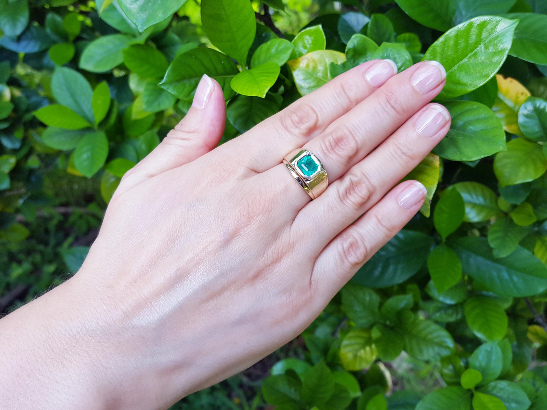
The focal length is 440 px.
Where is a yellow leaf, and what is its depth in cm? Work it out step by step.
Pixel: (509, 102)
Edge pixels: (508, 77), (511, 133)
Apparent span = sqrt((511 - 508)^2 + (133 - 77)^2) = 56 px
True span: about 2.9 cm
Distance = focal length * true span / apparent span = 440 * 2.9 / 56 = 22.8 cm
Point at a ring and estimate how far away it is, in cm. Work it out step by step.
Pixel: (307, 171)
Edge pixels: (292, 152), (322, 192)
Apparent span = sqrt((322 - 292)^2 + (192 - 152)^2) = 50 px
True span: about 2.4 cm
Distance = focal length * true span / apparent span = 440 * 2.4 / 50 = 21.1 cm
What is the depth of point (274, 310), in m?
0.223
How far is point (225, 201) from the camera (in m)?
0.224
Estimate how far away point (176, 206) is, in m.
0.227
